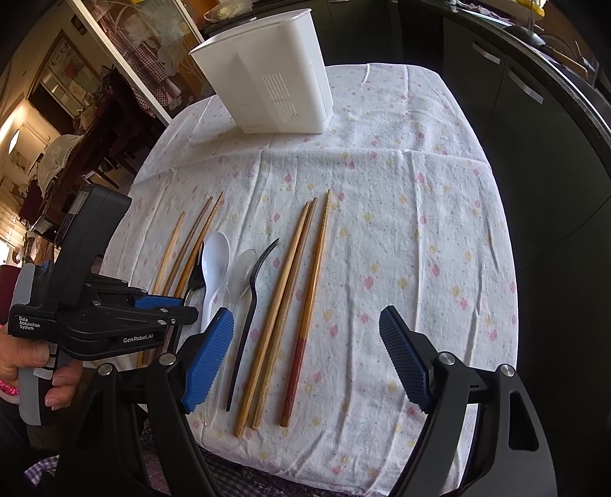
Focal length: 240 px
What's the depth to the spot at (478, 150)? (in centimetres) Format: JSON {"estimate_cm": 20.5}
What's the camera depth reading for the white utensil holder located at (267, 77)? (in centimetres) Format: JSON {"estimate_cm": 20.2}
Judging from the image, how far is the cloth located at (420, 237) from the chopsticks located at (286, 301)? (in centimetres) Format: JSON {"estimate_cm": 13.1}
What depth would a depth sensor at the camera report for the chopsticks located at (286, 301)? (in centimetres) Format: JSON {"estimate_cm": 20.1}
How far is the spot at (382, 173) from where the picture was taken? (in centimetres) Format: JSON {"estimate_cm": 22.8}
